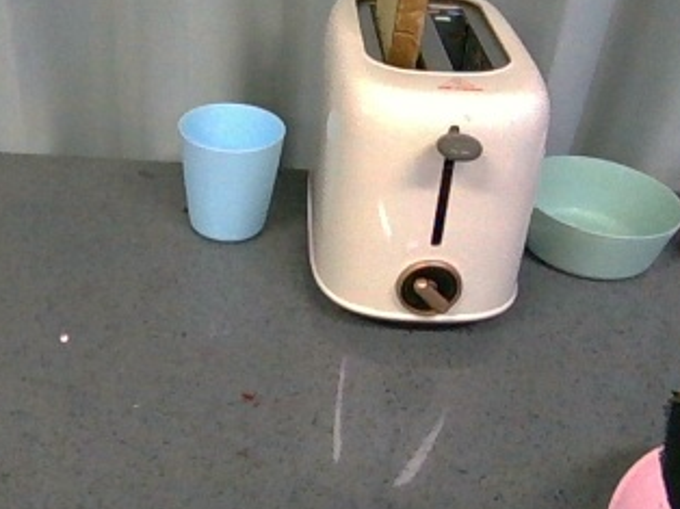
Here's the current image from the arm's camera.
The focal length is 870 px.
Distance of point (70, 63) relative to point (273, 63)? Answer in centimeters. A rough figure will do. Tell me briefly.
Straight-line distance, point (273, 63) to point (70, 63): 17 cm.
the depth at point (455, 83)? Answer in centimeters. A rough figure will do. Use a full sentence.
The camera sees point (455, 83) at a depth of 49 cm.
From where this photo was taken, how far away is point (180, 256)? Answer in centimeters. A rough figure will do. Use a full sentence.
Along the camera's viewing axis, point (180, 256) is 61 cm out.
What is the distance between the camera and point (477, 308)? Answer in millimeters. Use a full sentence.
The distance between the lens and point (477, 308) is 550 mm.
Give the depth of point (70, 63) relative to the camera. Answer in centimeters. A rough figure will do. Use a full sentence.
Relative to the camera, point (70, 63) sits at a depth of 68 cm.
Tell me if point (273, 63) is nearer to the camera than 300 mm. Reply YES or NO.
NO
